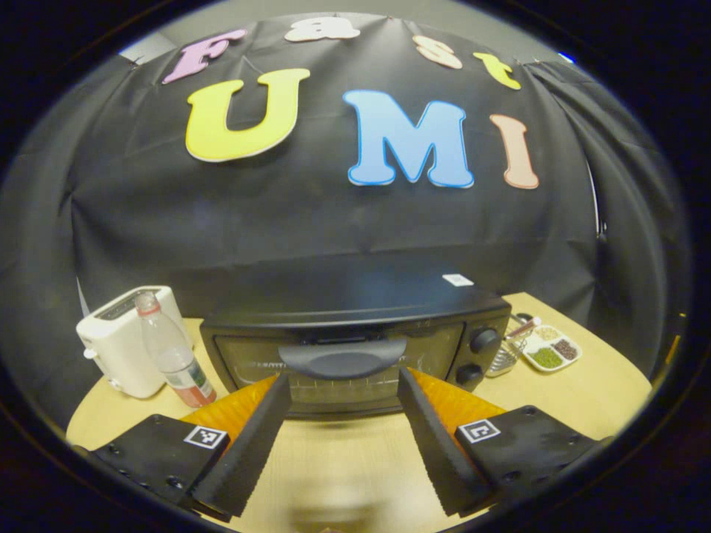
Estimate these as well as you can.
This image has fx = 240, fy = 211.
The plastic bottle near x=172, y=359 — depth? It's roughly 21.8 centimetres from the lens.
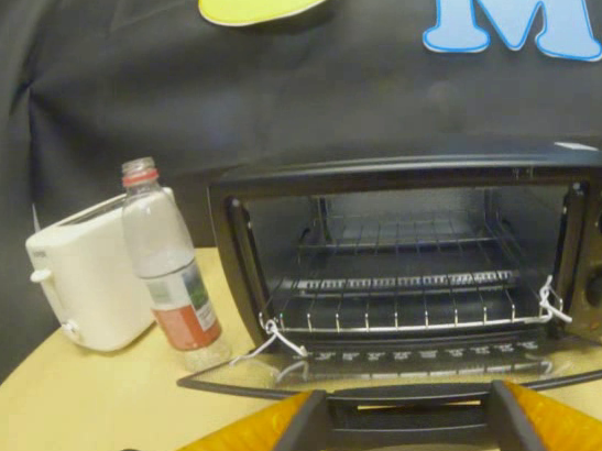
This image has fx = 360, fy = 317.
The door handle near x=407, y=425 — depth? It's roughly 13.3 centimetres from the lens.
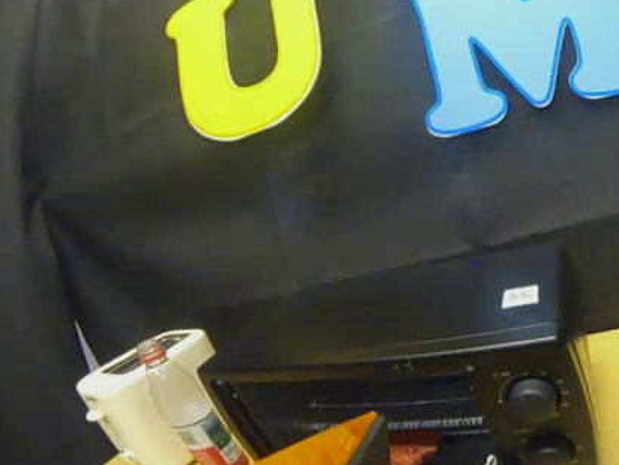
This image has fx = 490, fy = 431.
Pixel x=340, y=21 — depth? It's roughly 65.6 centimetres from the lens.
